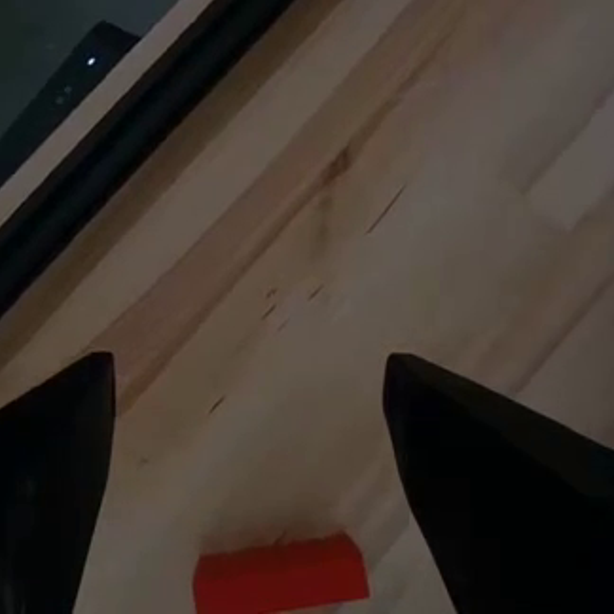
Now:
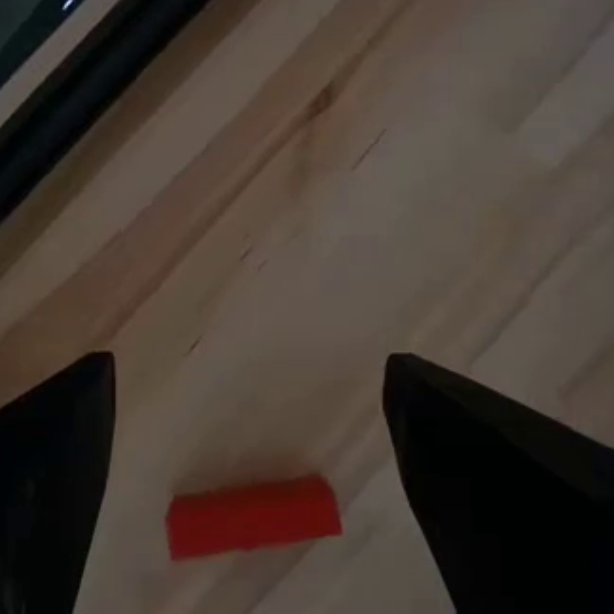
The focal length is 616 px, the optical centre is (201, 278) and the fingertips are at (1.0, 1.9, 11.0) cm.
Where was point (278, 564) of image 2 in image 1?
out of view
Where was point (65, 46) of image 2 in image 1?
[98, 112]
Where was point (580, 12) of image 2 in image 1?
[588, 76]
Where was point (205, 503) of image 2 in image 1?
[232, 563]
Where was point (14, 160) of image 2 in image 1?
[47, 221]
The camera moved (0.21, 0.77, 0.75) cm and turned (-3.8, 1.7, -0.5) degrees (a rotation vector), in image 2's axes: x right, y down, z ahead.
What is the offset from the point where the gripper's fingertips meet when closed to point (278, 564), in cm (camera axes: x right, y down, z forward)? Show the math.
In image 1: out of view, so can't triangulate
Depth ≈ 23.8 cm
Right of the camera ≈ 3.0 cm
Down from the camera ≈ 11.2 cm
From the fingertips = (right, down, depth) - fingertips = (3.0, 11.2, 23.8) - (1.0, 1.9, 11.0) = (2.0, 9.3, 12.8) cm
Between the fingers? no
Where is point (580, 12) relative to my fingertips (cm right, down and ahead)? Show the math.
In image 1: (588, 76)
Lens distortion: small, but the parallax is too slight for a reliable depth
Depth ≈ 25.1 cm
Right of the camera ≈ 15.7 cm
Down from the camera ≈ -11.0 cm
From the fingertips = (right, down, depth) - fingertips = (15.7, -11.0, 25.1) - (1.0, 1.9, 11.0) = (14.7, -12.9, 14.1) cm
Between the fingers? no
